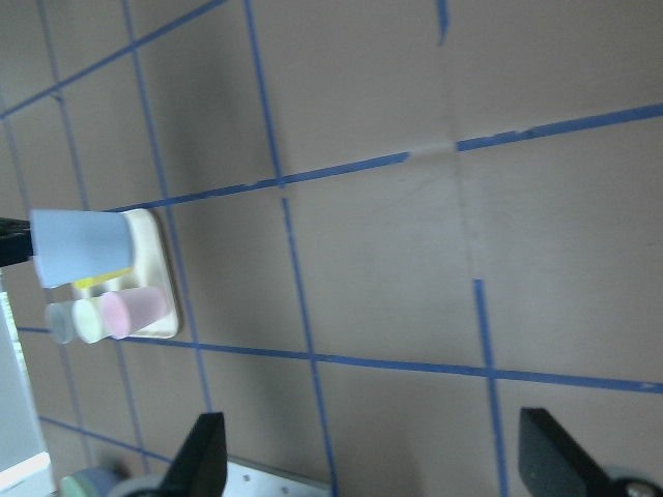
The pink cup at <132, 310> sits 74.6 cm from the camera.
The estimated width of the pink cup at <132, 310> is 6.6 cm.
